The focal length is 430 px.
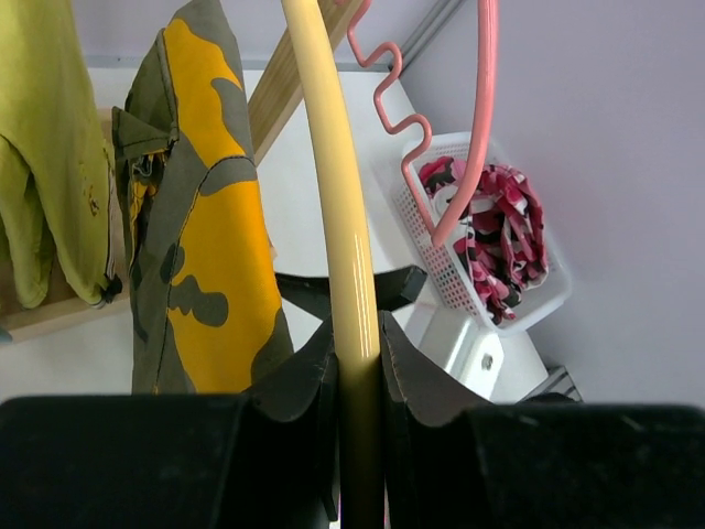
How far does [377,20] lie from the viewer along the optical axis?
2.641ft

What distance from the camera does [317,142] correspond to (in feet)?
0.364

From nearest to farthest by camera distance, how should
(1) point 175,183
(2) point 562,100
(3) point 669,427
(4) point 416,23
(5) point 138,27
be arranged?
(3) point 669,427 → (1) point 175,183 → (5) point 138,27 → (2) point 562,100 → (4) point 416,23

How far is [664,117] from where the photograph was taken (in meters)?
0.624

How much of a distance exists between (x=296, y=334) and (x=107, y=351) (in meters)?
0.229

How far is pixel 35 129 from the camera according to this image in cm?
21.1

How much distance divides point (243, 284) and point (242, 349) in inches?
1.05

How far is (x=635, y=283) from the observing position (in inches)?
28.00

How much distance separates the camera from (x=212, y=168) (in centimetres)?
20.1

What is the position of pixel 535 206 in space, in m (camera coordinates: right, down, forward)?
(0.262, -0.087, 0.633)

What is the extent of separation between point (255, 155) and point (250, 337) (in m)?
0.349

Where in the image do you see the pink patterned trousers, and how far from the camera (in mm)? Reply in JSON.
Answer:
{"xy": [501, 236], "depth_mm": 719}

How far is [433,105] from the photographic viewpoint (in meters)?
0.932

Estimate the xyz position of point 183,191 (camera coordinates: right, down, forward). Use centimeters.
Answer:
(-8.5, -3.6, 21.0)

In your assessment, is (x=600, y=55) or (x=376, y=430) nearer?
(x=376, y=430)

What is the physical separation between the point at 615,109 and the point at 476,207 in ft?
0.862

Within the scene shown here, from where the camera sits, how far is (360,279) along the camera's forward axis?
103mm

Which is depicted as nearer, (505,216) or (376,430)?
(376,430)

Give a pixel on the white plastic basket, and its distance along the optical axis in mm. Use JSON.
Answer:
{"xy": [435, 266], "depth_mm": 724}

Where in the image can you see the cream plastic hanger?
(332,165)
